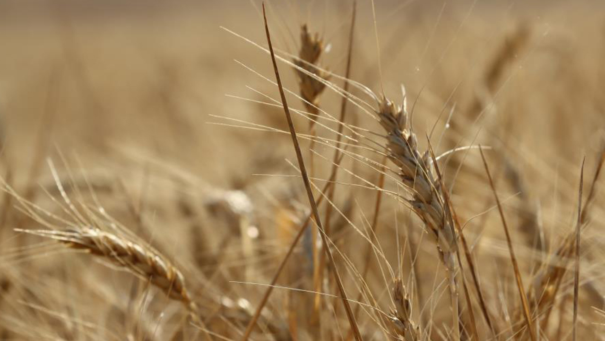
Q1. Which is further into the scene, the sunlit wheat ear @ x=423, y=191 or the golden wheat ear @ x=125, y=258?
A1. the golden wheat ear

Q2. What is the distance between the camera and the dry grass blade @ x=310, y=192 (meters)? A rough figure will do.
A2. approx. 0.48m

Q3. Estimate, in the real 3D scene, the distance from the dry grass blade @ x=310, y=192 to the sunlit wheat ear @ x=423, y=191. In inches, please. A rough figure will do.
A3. approx. 2in

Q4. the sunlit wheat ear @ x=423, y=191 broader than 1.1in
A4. no

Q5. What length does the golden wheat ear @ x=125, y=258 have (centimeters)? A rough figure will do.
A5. approx. 10cm

